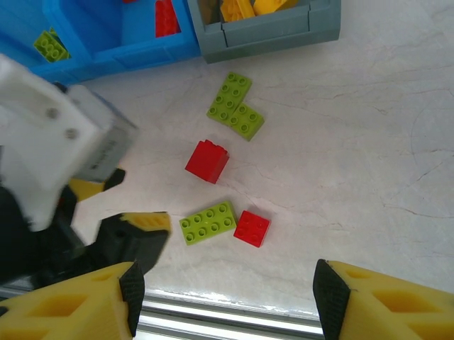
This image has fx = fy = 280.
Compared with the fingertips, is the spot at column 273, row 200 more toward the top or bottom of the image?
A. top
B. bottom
A
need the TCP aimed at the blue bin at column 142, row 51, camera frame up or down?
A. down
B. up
B
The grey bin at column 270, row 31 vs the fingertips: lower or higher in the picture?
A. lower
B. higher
B
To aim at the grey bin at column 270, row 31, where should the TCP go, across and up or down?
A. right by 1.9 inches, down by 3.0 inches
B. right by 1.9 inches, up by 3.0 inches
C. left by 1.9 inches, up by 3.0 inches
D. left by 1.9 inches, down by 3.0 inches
B
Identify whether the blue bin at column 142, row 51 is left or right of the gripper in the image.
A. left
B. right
A
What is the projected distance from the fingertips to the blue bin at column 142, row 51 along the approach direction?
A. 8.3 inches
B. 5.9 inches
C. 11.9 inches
C
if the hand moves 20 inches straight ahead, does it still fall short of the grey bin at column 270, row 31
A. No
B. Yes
A
